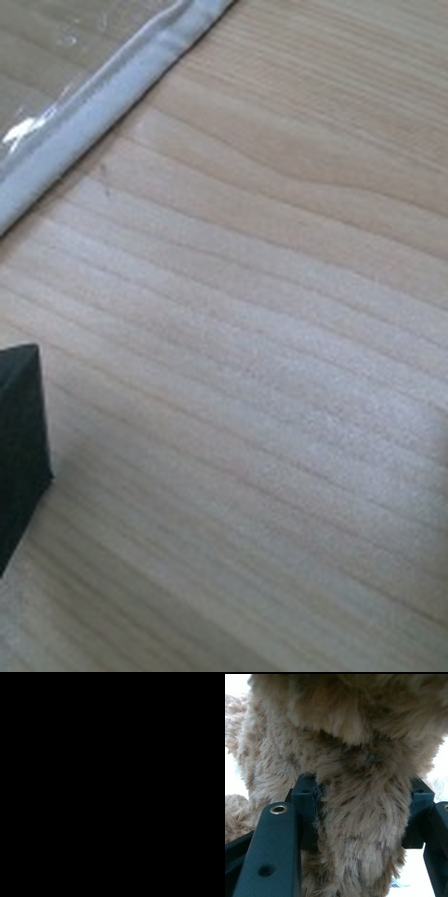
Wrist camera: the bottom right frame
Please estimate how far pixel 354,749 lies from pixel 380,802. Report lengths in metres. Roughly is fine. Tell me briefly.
Around 0.02 m.
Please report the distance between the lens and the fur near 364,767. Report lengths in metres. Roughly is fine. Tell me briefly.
Looks like 0.08 m.
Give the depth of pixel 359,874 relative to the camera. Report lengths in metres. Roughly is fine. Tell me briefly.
It's about 0.08 m away.
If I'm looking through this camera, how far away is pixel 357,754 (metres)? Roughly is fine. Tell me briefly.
About 0.08 m from the camera.
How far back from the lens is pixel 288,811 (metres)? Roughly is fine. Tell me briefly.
Close to 0.07 m.
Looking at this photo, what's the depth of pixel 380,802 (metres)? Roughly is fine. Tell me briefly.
It's about 0.08 m away.
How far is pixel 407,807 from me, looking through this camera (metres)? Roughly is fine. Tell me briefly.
I'd say 0.08 m.
